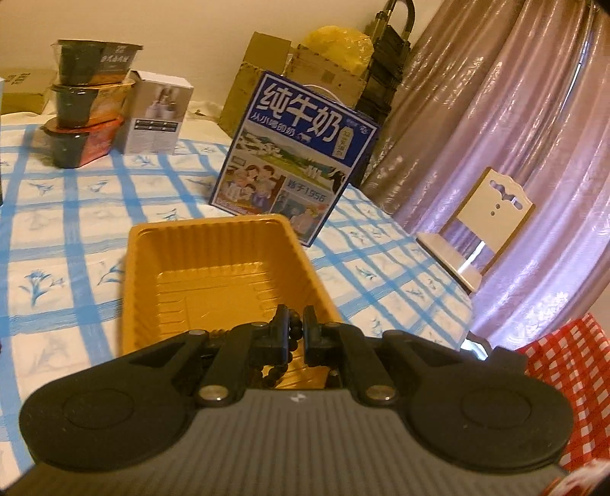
1. Work out whether the spot at (369,278) or the spot at (467,25) is the more distant one. Reply in plain English.
Of the spot at (369,278) and the spot at (467,25), the more distant from the viewpoint is the spot at (467,25).
2. How far is the spot at (150,401) from me, looking through this camera? Roughly is fine. Reply in plain English.
The estimated depth of the spot at (150,401) from the camera is 5 centimetres.
3. So how far is the spot at (402,12) from the spot at (217,157)? Roughly is fine. Reply in plain English.
A straight line from the spot at (402,12) to the spot at (217,157) would be 172 centimetres long.
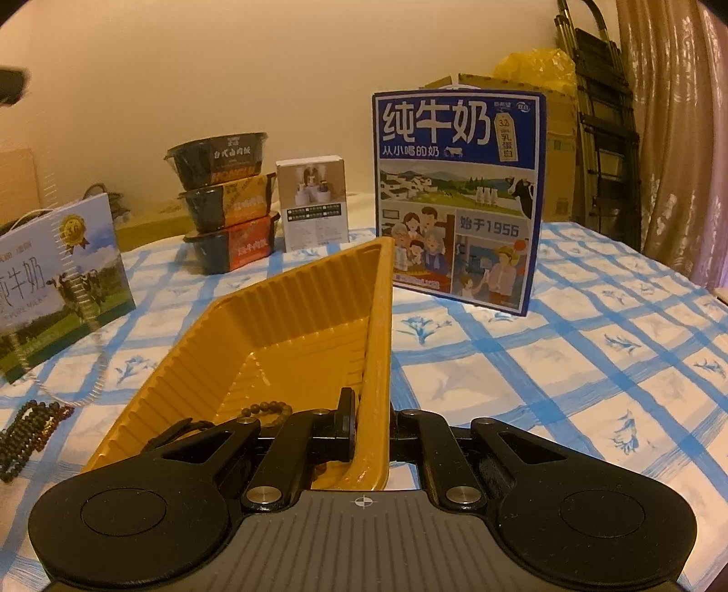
4. Work out whether the spot at (395,502) or the spot at (406,360) is the more distant one. Reply in plain English.
Of the spot at (395,502) and the spot at (406,360), the more distant from the viewpoint is the spot at (406,360).
5. How far is the spot at (263,384) from me, looking through this camera? Roughly is fine. Reply in plain English.
The estimated depth of the spot at (263,384) from the camera is 27 centimetres.
6. So how far is the spot at (395,502) from the spot at (613,277)? Roughly is fine. Reply in plain English.
A straight line from the spot at (395,502) to the spot at (613,277) would be 66 centimetres long.
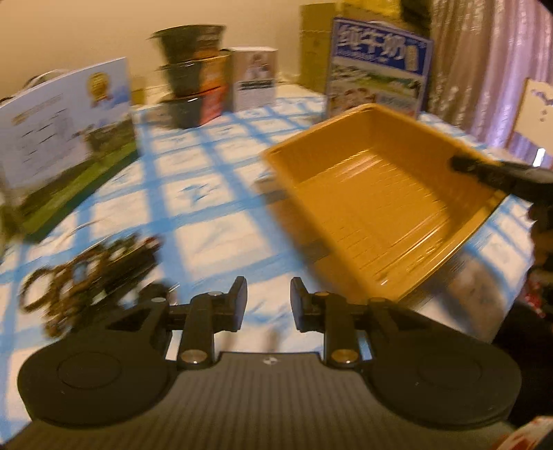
7. Work out whether the spot at (99,290) or the spot at (290,364) is the more distant one. Reply in plain English.
Of the spot at (99,290) and the spot at (290,364), the more distant from the viewpoint is the spot at (99,290).
8. How far is the spot at (70,269) from me, looking through this camera? Roughly is fine. Reply in plain English.
The estimated depth of the spot at (70,269) from the camera is 22 centimetres.
9. So how far is the spot at (431,245) from the spot at (336,410)? Roughly is fine. Reply in plain English.
A straight line from the spot at (431,245) to the spot at (336,410) would be 27 centimetres long.
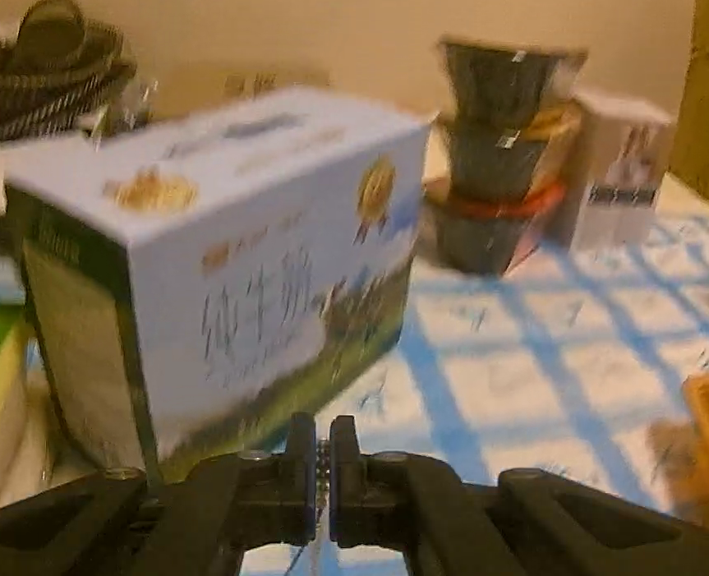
10. Work out whether the spot at (478,350) or the spot at (419,509) is the more distant one. Reply in plain English.
Of the spot at (478,350) and the spot at (419,509), the more distant from the viewpoint is the spot at (478,350).
11. How far is the spot at (357,34) from me, looking through this camera? Roughly is fine. Reply in plain English.
The estimated depth of the spot at (357,34) from the camera is 113 centimetres.
12. So how far is the spot at (207,400) from the spot at (357,34)? Roughly is fine. Reply in plain English.
A straight line from the spot at (207,400) to the spot at (357,34) would be 98 centimetres long.
